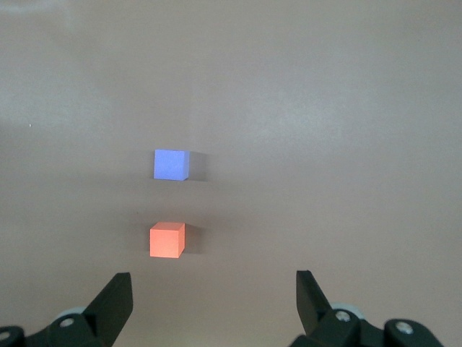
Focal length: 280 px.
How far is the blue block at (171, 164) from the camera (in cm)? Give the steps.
Real size ~ 6.0 cm
Opposite edges: (171, 179), (172, 149)
Size in pixels = sqrt((172 - 171)**2 + (179 - 149)**2) = 30 px
Distance = focal length * real size / size in pixels = 280 * 6.0 / 30 = 56.0 cm
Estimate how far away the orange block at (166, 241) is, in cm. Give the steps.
Real size ~ 7.5 cm
Opposite edges: (166, 256), (168, 222)
Size in pixels = sqrt((168 - 166)**2 + (256 - 222)**2) = 34 px
Distance = focal length * real size / size in pixels = 280 * 7.5 / 34 = 61.8 cm
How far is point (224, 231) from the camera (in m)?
0.64
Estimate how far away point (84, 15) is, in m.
0.61
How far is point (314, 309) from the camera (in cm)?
11.5
